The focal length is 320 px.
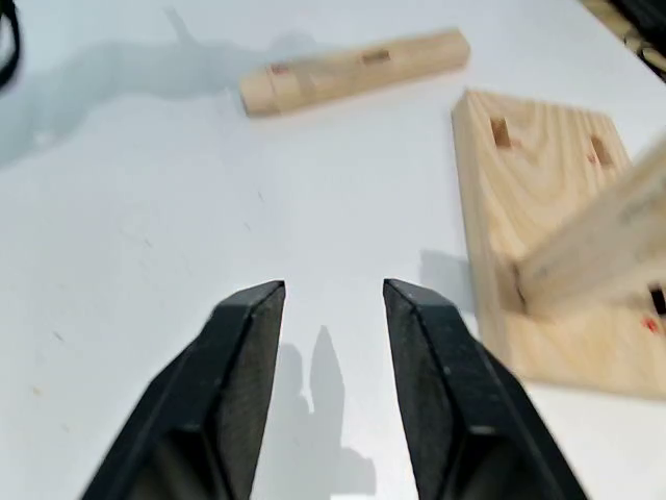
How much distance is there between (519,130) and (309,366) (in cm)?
24.0

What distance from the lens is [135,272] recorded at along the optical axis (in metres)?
0.190

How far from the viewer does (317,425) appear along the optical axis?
0.165 meters

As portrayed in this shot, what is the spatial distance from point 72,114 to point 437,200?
0.927 feet

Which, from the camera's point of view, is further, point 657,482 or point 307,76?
point 307,76

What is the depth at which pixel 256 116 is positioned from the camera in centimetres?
25.7

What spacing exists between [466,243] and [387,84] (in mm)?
169

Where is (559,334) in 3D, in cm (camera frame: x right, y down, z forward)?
(12.8, 3.8, 18.0)

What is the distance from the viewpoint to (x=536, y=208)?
0.217 meters

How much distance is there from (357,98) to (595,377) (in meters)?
0.266

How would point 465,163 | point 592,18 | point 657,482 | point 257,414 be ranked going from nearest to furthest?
point 257,414 → point 657,482 → point 465,163 → point 592,18

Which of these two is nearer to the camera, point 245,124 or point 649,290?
point 649,290

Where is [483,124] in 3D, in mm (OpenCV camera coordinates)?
(118, -113, 248)

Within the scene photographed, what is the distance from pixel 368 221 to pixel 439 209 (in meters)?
0.057

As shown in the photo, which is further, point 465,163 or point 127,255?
point 465,163

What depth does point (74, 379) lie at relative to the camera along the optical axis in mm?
163

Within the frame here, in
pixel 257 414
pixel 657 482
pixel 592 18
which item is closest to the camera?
pixel 257 414

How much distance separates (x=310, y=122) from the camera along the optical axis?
0.859 ft

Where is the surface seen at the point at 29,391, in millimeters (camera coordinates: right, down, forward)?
(-154, 62, 159)

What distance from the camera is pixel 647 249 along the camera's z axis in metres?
0.125

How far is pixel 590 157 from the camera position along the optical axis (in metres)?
0.247

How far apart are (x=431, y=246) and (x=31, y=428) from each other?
24.4cm

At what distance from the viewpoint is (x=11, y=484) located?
0.464ft
